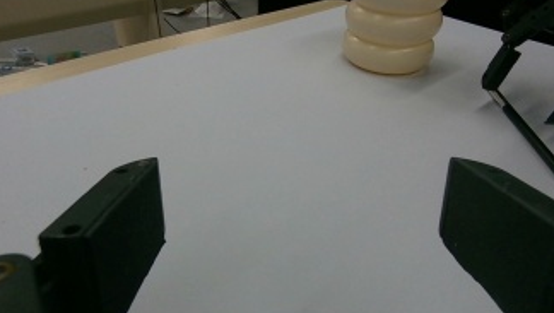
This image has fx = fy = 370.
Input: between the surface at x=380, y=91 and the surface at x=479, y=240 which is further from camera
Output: The surface at x=380, y=91.
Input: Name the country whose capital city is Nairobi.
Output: Kenya
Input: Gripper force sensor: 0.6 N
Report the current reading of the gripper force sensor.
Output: The gripper force sensor reads 0.6 N.
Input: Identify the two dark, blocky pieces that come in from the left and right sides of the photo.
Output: They are the jaws of the gripper.
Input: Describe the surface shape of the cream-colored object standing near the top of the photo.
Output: It has rounded, bulging rings stacked one above another.
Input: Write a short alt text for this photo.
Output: A robot gripper's two dark jaws are open over a white tabletop, with a cream ringed object near the far edge.
